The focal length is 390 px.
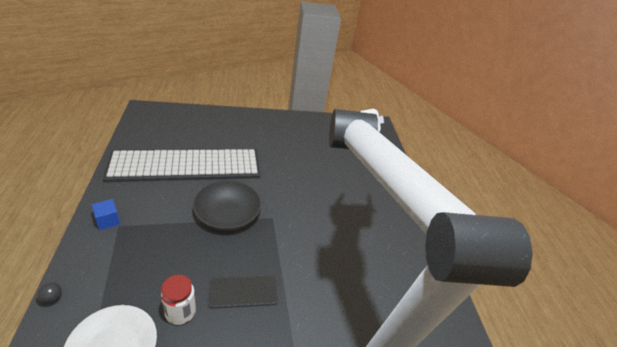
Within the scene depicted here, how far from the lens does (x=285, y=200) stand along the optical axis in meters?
1.115

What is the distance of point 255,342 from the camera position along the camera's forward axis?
794 millimetres

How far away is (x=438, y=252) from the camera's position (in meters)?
0.322

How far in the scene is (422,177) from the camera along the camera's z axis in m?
0.394

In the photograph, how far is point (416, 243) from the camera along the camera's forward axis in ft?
3.470

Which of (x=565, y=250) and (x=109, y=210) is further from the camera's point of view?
(x=565, y=250)

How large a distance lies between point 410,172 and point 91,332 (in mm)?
709

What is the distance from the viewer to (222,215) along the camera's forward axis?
103.6 centimetres

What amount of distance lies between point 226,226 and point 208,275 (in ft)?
0.495

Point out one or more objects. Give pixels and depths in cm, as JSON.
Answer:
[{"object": "ball", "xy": [49, 292], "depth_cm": 77.6}, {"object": "bowl", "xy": [226, 204], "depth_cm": 106.6}, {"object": "keyboard", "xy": [181, 164], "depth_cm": 114.6}, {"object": "cube", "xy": [105, 214], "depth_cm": 93.2}]

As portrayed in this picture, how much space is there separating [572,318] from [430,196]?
223.5cm

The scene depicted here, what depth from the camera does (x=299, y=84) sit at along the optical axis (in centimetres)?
197.9

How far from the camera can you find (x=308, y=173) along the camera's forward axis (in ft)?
4.005

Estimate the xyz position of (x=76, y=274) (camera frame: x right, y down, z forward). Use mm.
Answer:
(-512, 223, 856)

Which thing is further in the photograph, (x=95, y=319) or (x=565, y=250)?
(x=565, y=250)

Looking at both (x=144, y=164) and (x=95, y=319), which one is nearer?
(x=95, y=319)

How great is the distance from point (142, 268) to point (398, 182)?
0.707 meters

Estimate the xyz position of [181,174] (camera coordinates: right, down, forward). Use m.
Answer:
(-0.367, 0.003, 1.118)
